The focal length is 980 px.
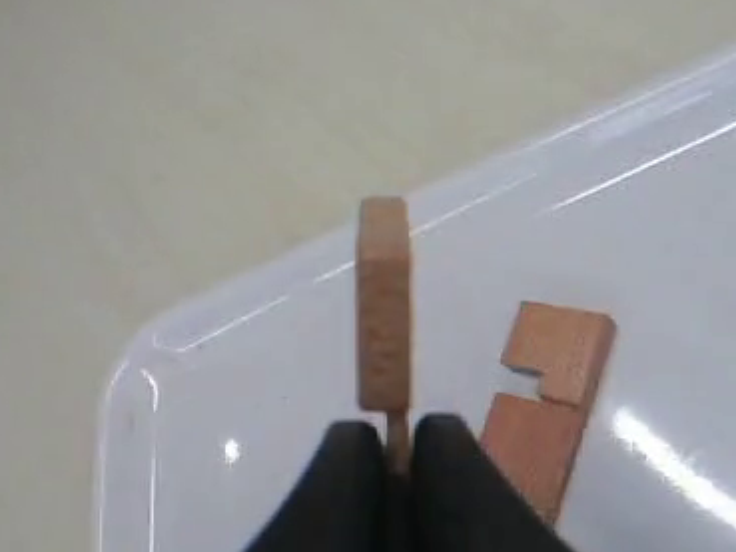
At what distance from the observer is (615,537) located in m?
0.227

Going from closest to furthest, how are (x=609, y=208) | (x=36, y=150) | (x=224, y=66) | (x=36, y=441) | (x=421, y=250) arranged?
(x=609, y=208) → (x=421, y=250) → (x=36, y=441) → (x=224, y=66) → (x=36, y=150)

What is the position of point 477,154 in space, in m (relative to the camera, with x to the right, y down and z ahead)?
(0.034, -0.037, 0.300)

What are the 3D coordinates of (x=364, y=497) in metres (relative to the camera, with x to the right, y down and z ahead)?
(0.000, 0.021, 0.095)

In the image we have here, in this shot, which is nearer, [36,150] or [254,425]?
[254,425]

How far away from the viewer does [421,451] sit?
0.106m

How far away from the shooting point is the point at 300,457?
28.3 cm

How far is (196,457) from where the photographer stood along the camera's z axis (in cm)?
30.3

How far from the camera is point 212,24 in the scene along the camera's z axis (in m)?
0.401

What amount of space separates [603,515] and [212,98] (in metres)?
0.226

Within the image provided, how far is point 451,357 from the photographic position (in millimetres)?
271

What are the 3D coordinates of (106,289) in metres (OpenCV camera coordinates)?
(-0.097, 0.005, 0.364)

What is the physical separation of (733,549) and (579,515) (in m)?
0.035

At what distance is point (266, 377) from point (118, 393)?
0.059 metres

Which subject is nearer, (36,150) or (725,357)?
(725,357)

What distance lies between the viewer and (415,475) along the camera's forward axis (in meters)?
0.105

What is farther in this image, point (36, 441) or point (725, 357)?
point (36, 441)

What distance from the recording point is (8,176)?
0.431 meters

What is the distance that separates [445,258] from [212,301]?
84 mm

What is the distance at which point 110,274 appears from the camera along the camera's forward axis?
366mm

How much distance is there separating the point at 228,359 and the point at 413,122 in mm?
97

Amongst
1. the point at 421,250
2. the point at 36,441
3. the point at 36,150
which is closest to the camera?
the point at 421,250
